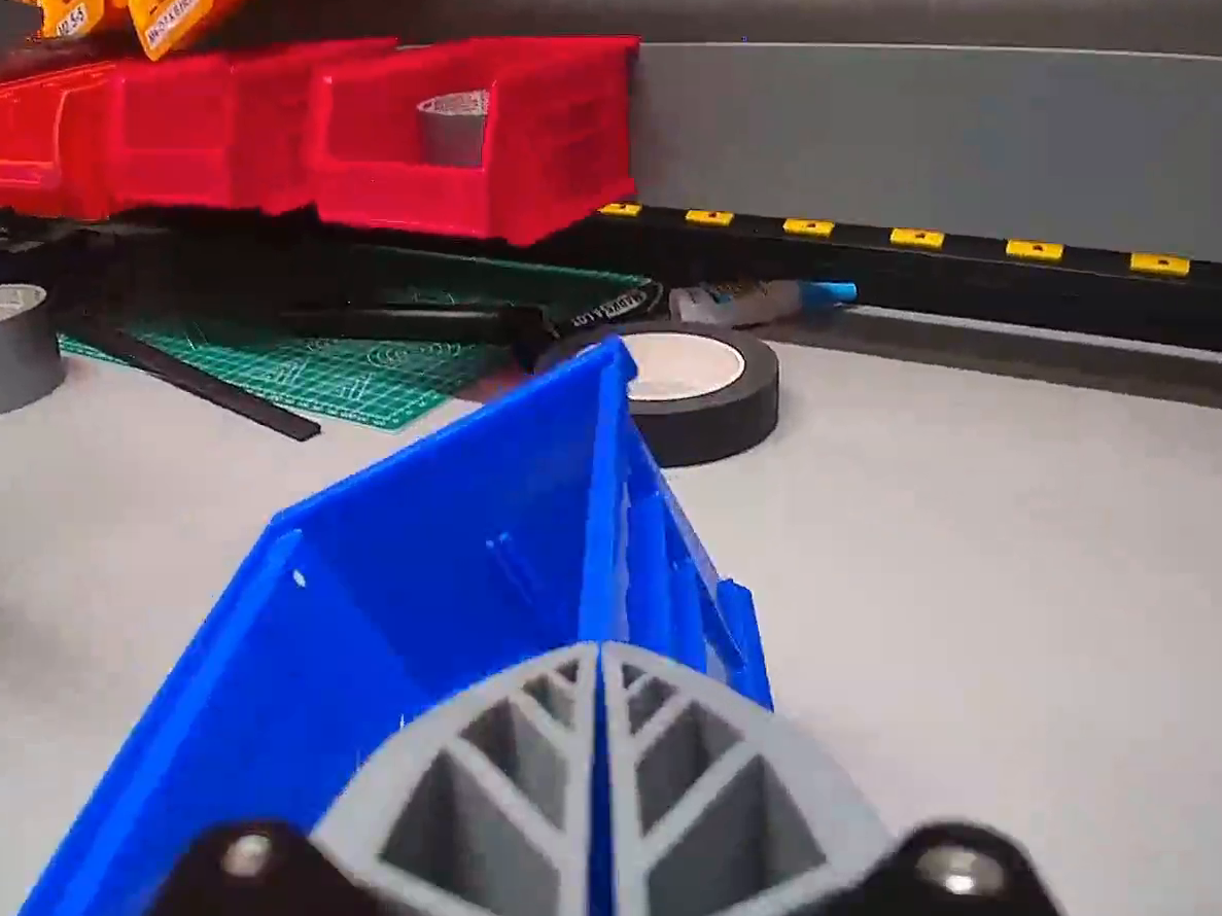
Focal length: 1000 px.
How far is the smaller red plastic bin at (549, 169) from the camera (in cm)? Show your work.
Actual span ~ 15.3 cm
Opposite edges: (311, 143), (629, 140)
Span in pixels = sqrt((629 - 311)**2 + (143 - 140)**2) = 318 px
Distance = focal length * actual span / span in pixels = 1000 * 15.3 / 318 = 48.1 cm
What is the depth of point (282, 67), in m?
0.495
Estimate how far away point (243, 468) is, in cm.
43.3
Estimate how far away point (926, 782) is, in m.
0.250
